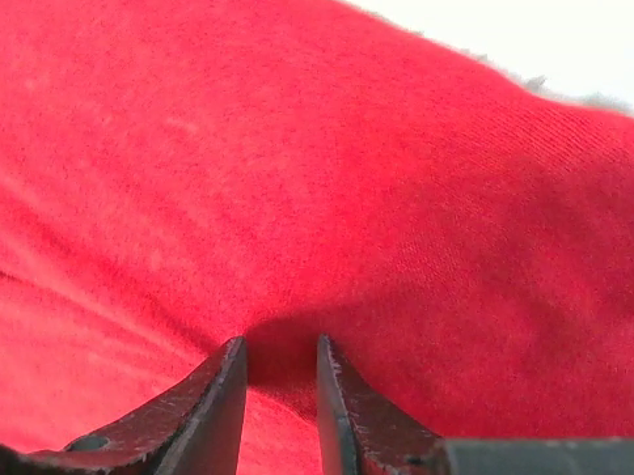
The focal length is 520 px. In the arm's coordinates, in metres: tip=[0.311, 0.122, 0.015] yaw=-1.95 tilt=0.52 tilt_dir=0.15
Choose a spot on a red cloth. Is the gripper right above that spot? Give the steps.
Red cloth: pixel (132, 172)
Going straight down, the gripper lands at: (280, 350)
Error right in the image: about -0.040 m
Error up in the image: about 0.050 m
Image right, in the arm's axes = (cos(yaw), sin(yaw)) = (cos(-1.95), sin(-1.95)) = (-0.370, -0.929)
Image up, in the arm's axes = (-sin(yaw), cos(yaw)) = (0.929, -0.370)
Move = error right * image right + error up * image up = -0.040 * (-0.370, -0.929) + 0.050 * (0.929, -0.370) = (0.061, 0.019) m
Goal = tip + move = (0.311, 0.122) + (0.061, 0.019) = (0.372, 0.141) m
Length of the move = sqrt(0.061^2 + 0.019^2) = 0.064 m
Lined up (within 0.02 m)? 0.064 >= 0.02, so no
